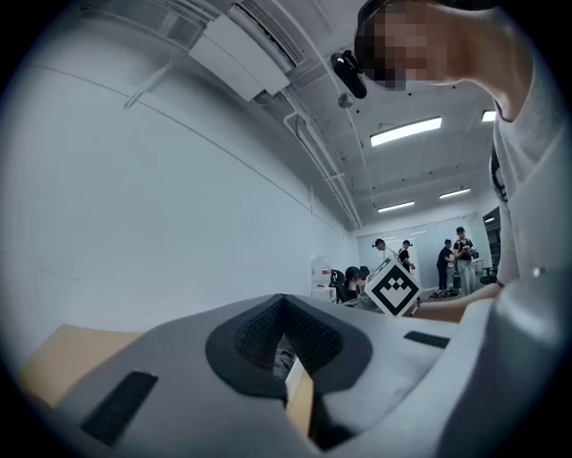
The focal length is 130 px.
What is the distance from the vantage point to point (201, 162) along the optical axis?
89.0 cm

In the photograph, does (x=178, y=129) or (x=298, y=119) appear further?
(x=298, y=119)

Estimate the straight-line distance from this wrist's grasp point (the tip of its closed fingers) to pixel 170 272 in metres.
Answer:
0.877

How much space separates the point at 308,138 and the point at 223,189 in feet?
4.655

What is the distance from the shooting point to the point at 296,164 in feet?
7.642

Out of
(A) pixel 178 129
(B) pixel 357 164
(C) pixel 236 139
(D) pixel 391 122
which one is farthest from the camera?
(B) pixel 357 164

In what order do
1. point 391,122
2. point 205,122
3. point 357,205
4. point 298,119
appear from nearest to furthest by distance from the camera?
point 205,122 < point 298,119 < point 391,122 < point 357,205

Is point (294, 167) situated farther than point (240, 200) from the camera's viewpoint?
Yes

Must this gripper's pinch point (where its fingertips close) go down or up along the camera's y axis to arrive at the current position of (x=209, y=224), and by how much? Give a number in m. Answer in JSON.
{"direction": "up", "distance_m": 0.073}

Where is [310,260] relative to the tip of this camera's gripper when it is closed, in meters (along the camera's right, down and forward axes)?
(0.386, 0.473, 1.982)

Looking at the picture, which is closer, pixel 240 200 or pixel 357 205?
pixel 240 200

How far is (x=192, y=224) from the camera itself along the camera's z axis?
792 millimetres

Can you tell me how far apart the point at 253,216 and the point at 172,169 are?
775 mm

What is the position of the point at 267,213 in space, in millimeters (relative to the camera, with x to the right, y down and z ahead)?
(-197, -157, 1456)

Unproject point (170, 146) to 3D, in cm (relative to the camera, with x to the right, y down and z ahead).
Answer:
(-80.7, -57.0, 68.5)

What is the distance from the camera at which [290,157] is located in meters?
2.147

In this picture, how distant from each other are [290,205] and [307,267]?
968mm

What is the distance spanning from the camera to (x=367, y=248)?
4801 millimetres

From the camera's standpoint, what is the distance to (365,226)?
4.784 meters

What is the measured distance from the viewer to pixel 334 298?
5.917ft

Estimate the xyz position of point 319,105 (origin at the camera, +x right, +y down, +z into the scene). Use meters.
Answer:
(0.577, -2.101, 1.806)

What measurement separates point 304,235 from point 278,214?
640 mm

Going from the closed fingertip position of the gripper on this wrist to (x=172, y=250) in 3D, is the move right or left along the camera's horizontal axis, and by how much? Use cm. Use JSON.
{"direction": "left", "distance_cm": 68.3}

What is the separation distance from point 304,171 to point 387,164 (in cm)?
258.4

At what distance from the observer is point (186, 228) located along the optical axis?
754mm

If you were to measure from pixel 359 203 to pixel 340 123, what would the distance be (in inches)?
136.17

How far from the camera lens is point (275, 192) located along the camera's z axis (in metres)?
1.648
